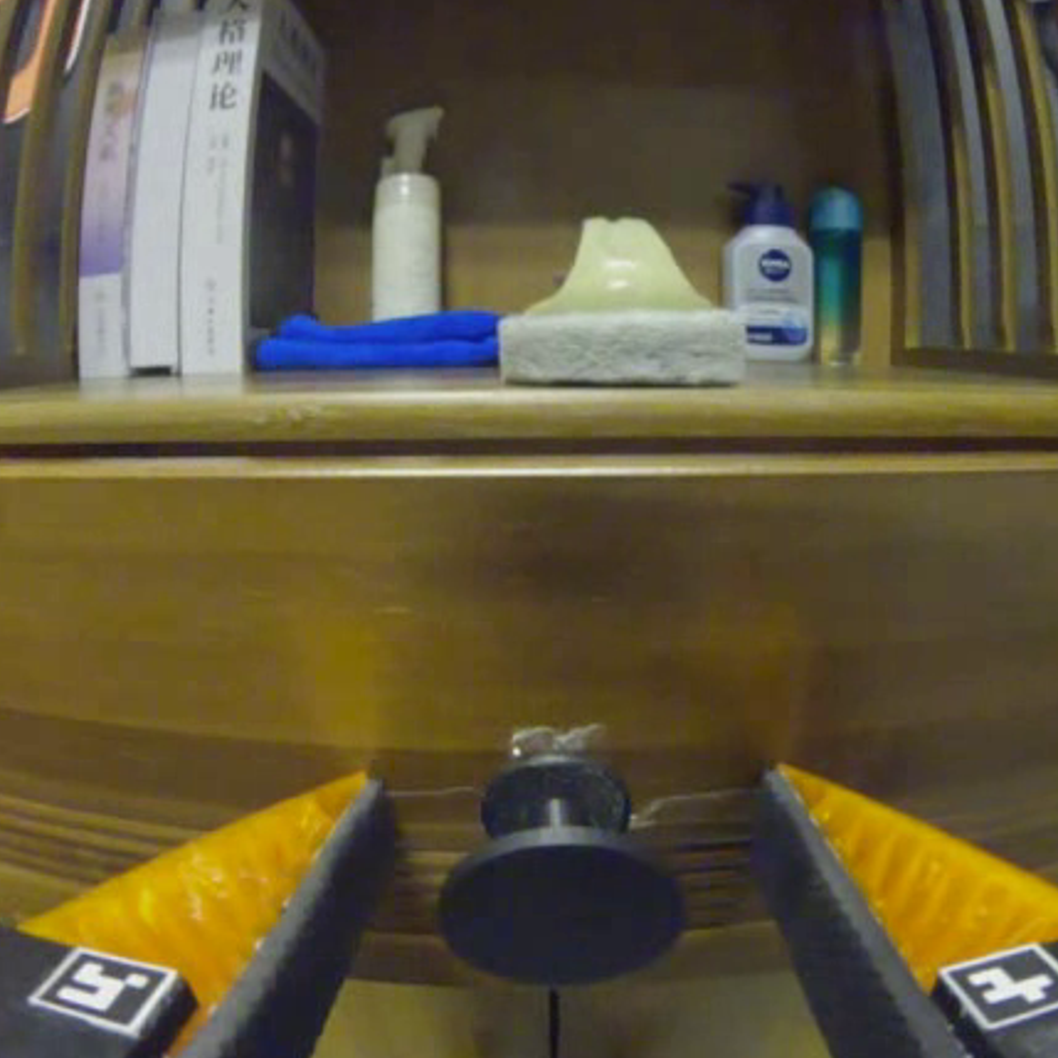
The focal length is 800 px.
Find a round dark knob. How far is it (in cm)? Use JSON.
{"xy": [558, 891], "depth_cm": 11.1}
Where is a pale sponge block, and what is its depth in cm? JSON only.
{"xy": [612, 344], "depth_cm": 20.3}
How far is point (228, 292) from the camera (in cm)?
37.9
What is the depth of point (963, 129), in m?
0.410
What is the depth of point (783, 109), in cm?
51.6
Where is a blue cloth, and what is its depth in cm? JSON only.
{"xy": [447, 336], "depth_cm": 40.0}
